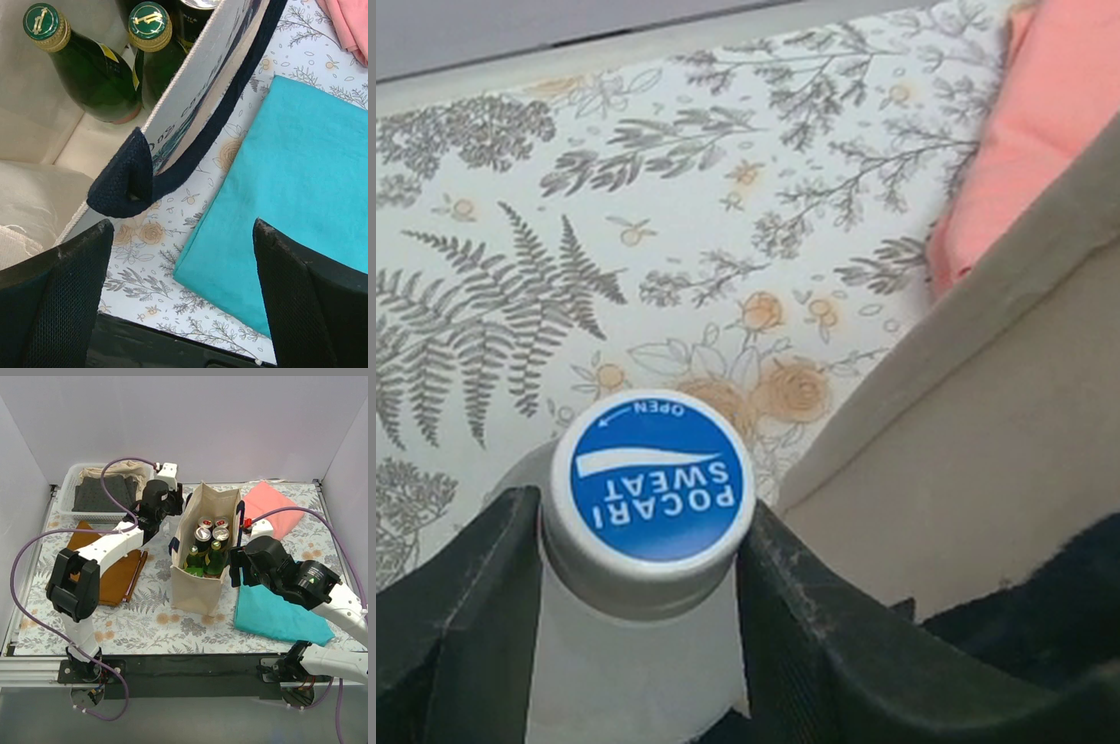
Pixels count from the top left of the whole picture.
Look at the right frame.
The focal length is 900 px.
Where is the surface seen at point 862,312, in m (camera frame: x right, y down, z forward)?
(0.049, -0.026, 0.402)

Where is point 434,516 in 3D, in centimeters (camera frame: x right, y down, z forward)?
(-11.8, 5.4, 32.6)

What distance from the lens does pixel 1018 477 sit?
0.165 metres

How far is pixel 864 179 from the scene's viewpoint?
43.1cm

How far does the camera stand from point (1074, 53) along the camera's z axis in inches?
18.17

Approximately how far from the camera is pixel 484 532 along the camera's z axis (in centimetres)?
12.0

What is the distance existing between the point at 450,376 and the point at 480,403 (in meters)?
0.017

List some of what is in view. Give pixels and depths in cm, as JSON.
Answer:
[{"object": "blue Pocari Sweat cap", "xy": [654, 477], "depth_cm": 12.4}, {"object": "bag wall", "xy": [1072, 376], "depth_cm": 15.0}]

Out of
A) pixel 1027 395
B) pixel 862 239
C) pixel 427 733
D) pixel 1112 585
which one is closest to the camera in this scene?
pixel 427 733

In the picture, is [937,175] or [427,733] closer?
[427,733]

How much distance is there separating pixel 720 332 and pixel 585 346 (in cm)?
5.8

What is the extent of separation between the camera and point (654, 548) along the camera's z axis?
121 millimetres

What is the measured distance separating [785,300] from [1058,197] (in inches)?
9.95

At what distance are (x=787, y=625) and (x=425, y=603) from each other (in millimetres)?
39

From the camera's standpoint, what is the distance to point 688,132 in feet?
1.383

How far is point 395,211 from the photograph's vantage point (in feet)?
1.224

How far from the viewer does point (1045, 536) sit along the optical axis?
0.154 m

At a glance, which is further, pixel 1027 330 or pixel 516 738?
pixel 1027 330
